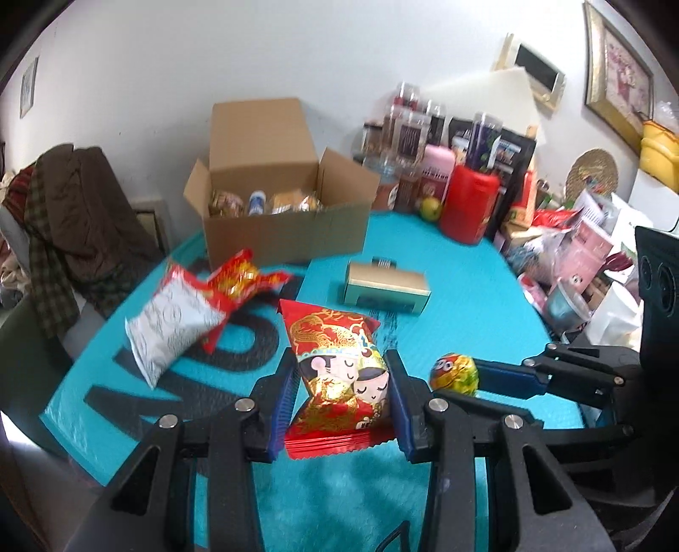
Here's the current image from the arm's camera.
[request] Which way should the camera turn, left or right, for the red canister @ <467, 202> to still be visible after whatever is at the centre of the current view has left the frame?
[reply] right
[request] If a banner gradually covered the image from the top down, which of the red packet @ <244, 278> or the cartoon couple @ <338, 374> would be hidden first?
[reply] the red packet
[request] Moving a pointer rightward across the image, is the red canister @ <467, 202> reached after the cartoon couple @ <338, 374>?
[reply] yes
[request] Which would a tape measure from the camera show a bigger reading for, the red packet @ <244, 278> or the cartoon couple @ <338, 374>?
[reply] the red packet
